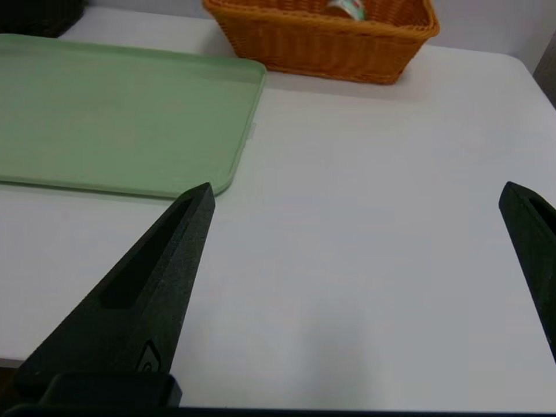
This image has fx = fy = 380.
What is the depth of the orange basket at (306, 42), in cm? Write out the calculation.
Real size ≈ 24.6 cm
Edge pixels: (230, 41), (424, 41)
Size in the image = 424 − 230 = 194 px
Distance = focal length × real size ÷ size in the image = 380 × 24.6 ÷ 194 = 48.2 cm
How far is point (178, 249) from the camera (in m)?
0.090
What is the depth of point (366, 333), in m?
0.265
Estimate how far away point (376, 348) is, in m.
0.259
